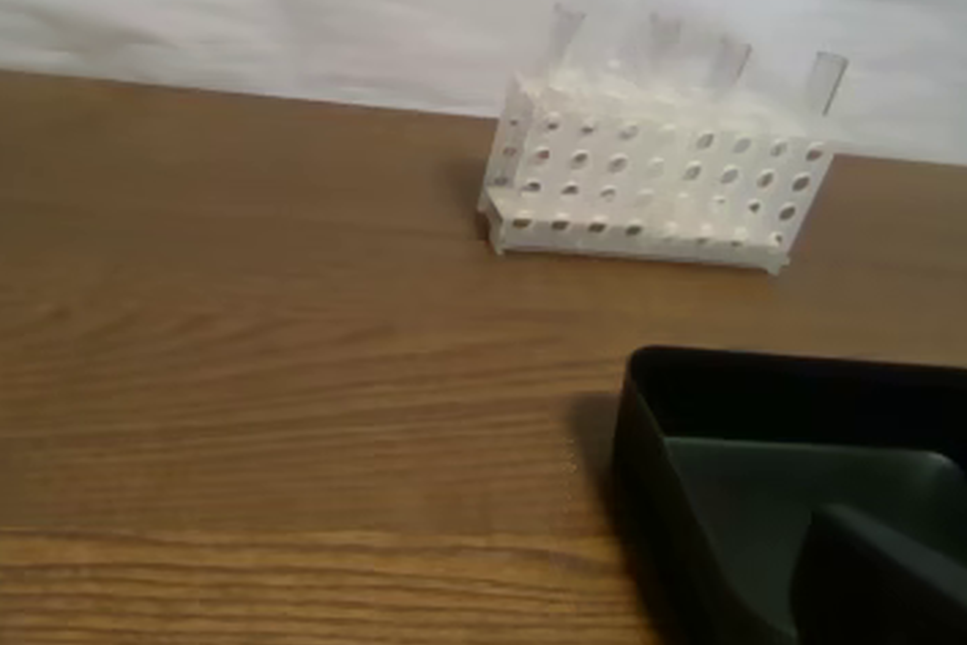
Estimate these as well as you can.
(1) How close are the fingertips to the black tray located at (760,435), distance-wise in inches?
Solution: 13.6 inches
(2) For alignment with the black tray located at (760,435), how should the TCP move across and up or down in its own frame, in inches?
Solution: right: 6.4 inches, down: 7.0 inches
